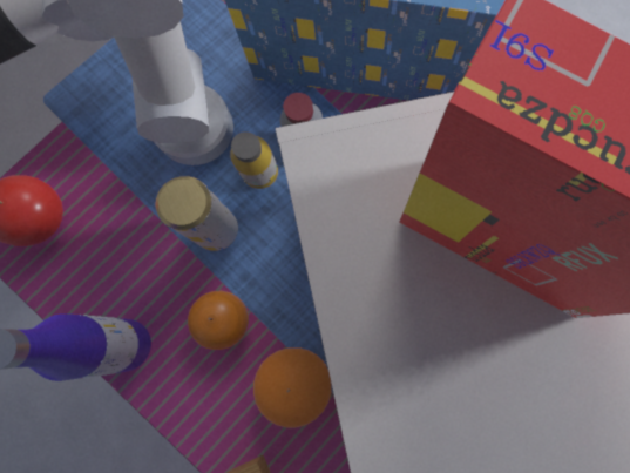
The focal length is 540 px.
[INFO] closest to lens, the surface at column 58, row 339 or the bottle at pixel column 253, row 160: surface at column 58, row 339
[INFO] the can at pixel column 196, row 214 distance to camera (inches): 21.1
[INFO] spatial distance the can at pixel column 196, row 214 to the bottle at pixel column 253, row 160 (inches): 3.9
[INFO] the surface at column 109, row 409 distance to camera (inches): 53.4
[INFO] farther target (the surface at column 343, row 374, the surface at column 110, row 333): surface at column 110, row 333
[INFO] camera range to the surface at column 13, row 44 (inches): 22.3
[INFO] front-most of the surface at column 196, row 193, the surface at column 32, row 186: surface at column 196, row 193
